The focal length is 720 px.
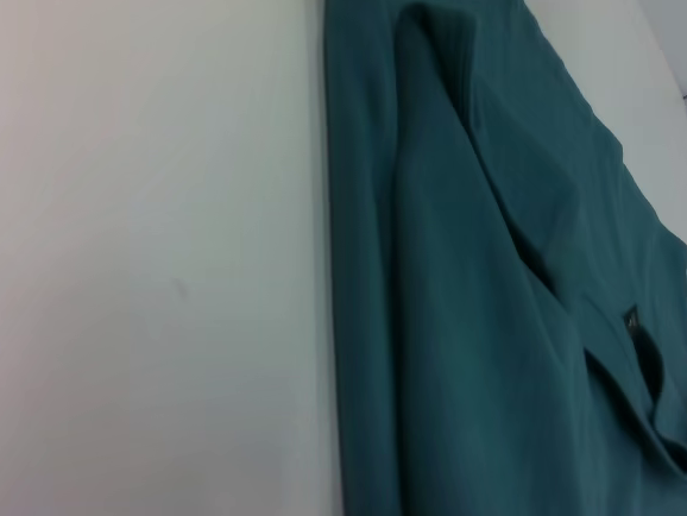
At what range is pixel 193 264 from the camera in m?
0.17

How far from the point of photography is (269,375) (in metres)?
0.18

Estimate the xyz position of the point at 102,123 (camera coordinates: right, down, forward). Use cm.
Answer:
(-5.3, -3.0, 16.1)

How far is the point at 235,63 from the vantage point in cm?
20.7

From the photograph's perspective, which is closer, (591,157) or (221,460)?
(221,460)

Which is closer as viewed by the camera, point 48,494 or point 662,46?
point 48,494

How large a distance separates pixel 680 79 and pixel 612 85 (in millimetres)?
510

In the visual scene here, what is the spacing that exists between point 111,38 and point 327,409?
0.11 m

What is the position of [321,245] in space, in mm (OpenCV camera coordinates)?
(-7, -4, 218)

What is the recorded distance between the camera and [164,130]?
0.579 feet

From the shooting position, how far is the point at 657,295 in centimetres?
54.9

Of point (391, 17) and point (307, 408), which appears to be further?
point (391, 17)

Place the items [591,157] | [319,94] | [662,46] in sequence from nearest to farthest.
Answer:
[319,94] → [591,157] → [662,46]

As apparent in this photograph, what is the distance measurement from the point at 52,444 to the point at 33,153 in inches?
2.21

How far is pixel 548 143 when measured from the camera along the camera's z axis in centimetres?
43.8

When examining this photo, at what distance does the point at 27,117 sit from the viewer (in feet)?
0.48

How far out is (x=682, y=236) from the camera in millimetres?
774

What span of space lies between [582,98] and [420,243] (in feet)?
1.15

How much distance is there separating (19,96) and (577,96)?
1.464ft

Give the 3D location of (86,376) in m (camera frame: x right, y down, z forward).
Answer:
(-0.049, 0.023, 0.140)

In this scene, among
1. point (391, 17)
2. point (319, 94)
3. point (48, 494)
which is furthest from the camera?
point (391, 17)

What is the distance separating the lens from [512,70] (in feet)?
1.38
